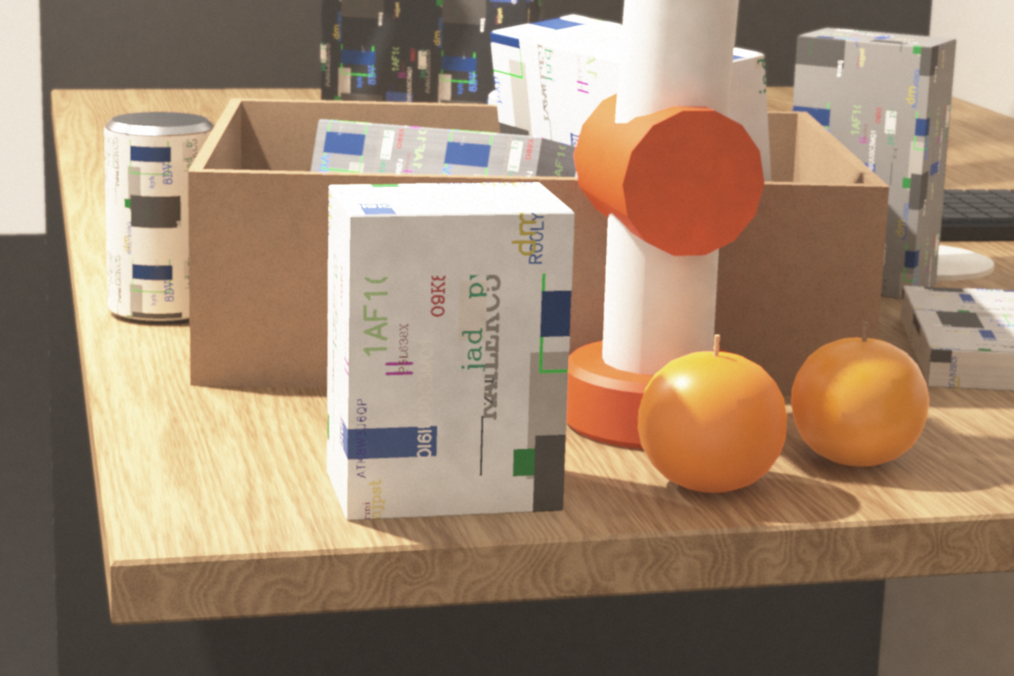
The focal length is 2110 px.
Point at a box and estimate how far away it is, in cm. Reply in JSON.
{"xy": [447, 348], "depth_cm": 94.9}
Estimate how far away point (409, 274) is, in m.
0.936
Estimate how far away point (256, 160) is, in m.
1.386
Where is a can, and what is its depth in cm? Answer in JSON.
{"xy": [150, 213], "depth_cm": 126.3}
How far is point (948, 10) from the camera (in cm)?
233.5
